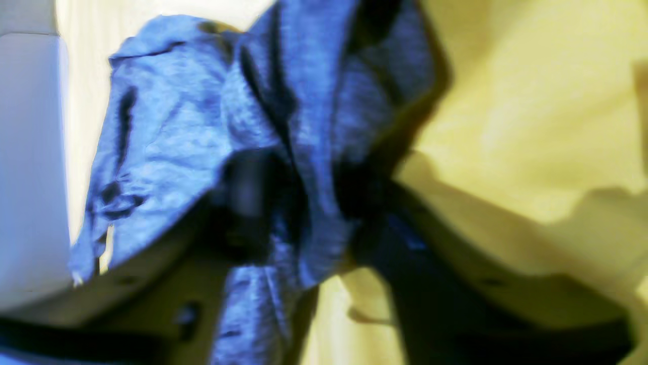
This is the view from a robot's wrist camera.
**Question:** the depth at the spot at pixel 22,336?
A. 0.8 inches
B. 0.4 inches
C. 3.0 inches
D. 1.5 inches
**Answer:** D

